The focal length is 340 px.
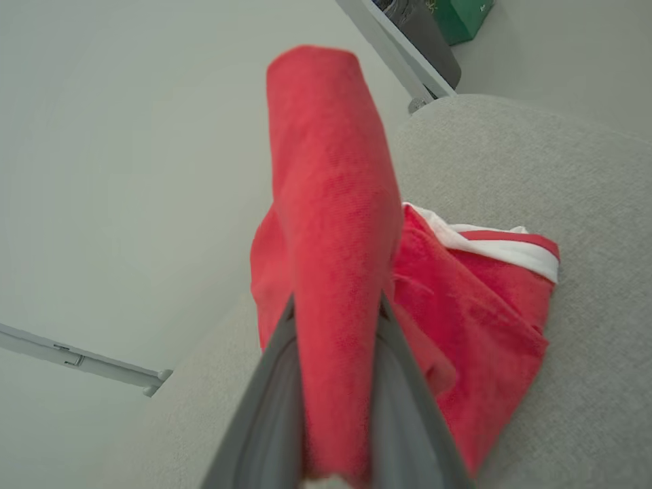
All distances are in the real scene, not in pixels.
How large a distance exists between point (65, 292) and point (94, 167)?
0.309m

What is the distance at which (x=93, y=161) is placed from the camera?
557 mm

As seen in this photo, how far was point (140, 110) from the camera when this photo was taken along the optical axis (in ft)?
1.741

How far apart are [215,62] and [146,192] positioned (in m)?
0.267

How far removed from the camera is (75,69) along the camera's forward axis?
472 millimetres

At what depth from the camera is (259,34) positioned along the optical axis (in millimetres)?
507

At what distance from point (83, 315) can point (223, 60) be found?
63.1cm

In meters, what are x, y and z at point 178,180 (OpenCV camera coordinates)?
(-0.271, -0.119, 0.617)

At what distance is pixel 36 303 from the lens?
68.7 centimetres

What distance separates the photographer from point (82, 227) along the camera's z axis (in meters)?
0.621

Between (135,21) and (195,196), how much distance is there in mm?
291

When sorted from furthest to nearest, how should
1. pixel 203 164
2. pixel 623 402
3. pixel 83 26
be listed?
pixel 203 164
pixel 83 26
pixel 623 402

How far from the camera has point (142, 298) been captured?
2.481 feet

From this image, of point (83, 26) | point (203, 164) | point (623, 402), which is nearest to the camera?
point (623, 402)

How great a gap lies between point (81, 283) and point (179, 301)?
20.1cm

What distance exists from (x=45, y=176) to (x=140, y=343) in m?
0.464

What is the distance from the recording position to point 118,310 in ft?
2.493

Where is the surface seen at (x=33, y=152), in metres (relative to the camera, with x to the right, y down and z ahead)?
(-0.472, -0.149, 0.522)

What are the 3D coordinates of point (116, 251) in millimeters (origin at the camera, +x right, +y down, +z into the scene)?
(-422, 15, 669)

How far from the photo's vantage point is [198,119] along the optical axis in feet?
1.844

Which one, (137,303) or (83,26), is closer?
(83,26)

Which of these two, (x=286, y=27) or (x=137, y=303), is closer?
(x=286, y=27)

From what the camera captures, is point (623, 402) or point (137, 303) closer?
point (623, 402)
